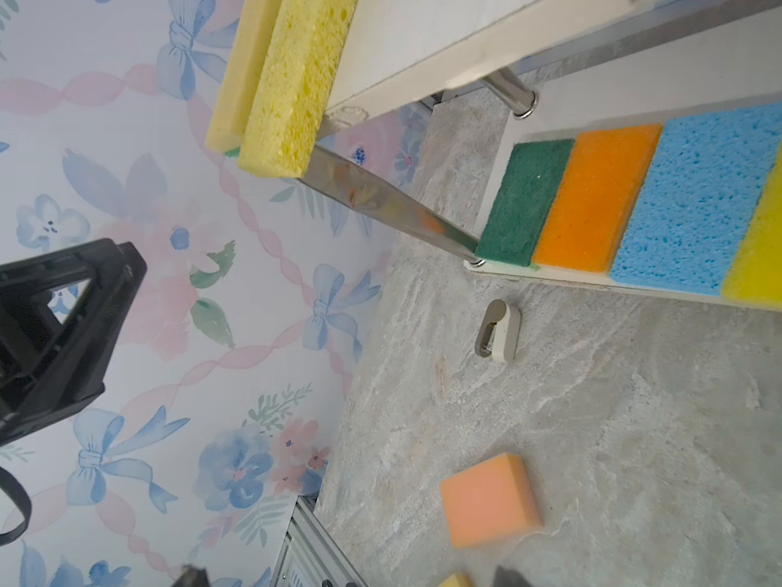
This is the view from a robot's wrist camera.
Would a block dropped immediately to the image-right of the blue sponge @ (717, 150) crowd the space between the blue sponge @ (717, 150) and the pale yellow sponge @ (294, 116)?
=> no
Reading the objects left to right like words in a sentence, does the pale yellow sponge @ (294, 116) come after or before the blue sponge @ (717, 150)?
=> before
